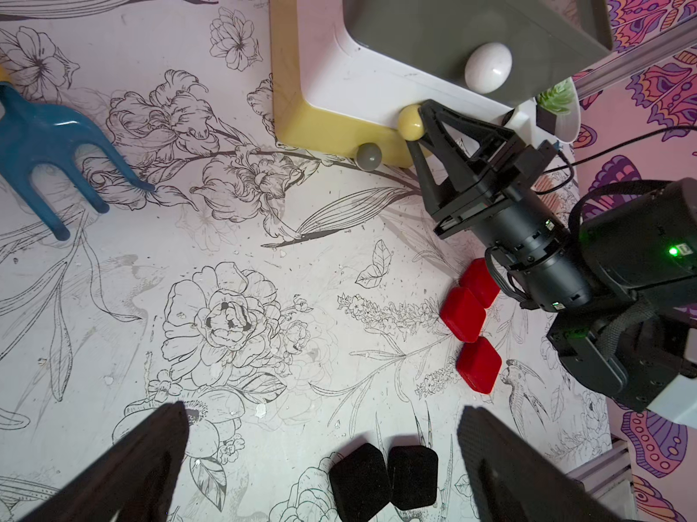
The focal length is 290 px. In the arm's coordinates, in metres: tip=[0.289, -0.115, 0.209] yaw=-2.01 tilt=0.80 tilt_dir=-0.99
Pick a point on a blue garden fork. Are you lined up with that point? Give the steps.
Blue garden fork: at (52, 149)
Going straight down, the gripper lands at: (221, 352)
Error right in the picture ≈ -0.135 m
Error up in the picture ≈ 0.151 m
Picture right, in the arm's axes = (cos(yaw), sin(yaw)) = (cos(-2.01), sin(-2.01)) = (-0.425, -0.905)
Picture up, in the arm's axes = (-sin(yaw), cos(yaw)) = (0.905, -0.425)
Move = error right · picture right + error up · picture up = -0.135 · (-0.425, -0.905) + 0.151 · (0.905, -0.425) = (0.194, 0.058) m
Goal = tip + move = (0.289, -0.115) + (0.194, 0.058) = (0.483, -0.057) m
Length of the move = √(0.194² + 0.058²) = 0.202 m
Lined up (within 0.02 m)? 0.202 ≥ 0.02, so no
